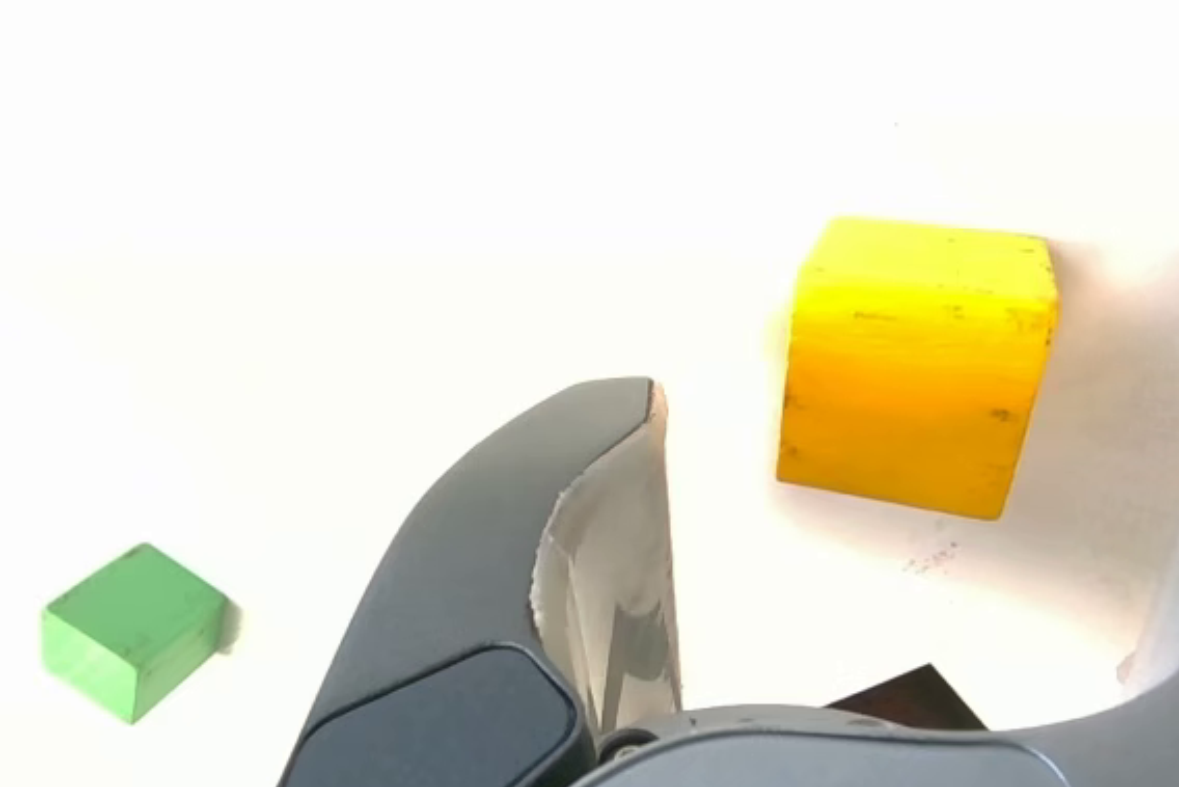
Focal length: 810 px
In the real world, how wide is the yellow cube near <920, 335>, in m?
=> I'd say 0.040m.
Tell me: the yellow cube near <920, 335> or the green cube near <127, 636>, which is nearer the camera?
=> The yellow cube is nearer.
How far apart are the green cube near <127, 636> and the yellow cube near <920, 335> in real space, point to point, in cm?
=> Roughly 28.3cm.
